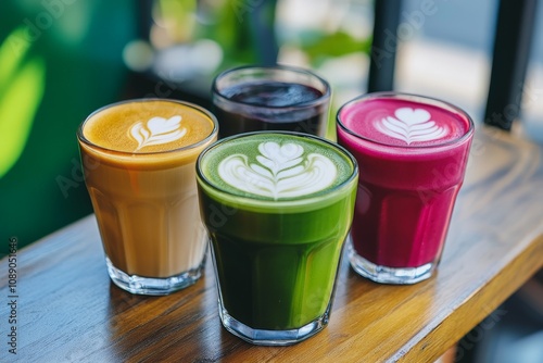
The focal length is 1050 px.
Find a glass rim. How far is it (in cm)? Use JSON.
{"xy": [278, 202], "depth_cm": 52.8}
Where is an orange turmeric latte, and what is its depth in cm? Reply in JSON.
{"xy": [148, 190], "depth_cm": 57.9}
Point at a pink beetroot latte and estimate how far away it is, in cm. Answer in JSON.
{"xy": [402, 182], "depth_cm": 59.1}
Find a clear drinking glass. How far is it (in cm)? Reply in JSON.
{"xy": [277, 229], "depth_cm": 53.4}
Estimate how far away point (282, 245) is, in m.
0.541
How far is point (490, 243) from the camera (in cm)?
68.2
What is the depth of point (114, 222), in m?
0.600
